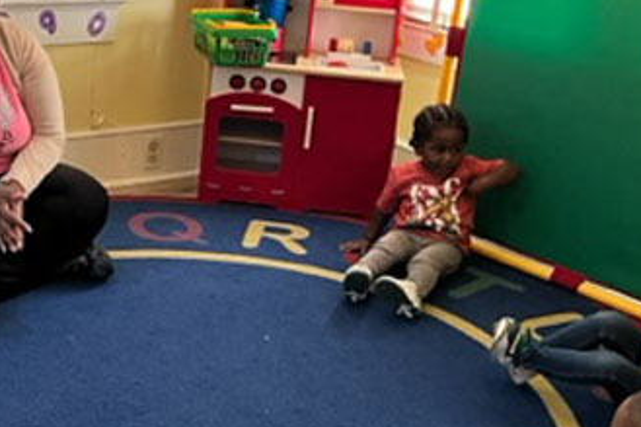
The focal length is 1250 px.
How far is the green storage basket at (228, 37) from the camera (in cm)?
369.9
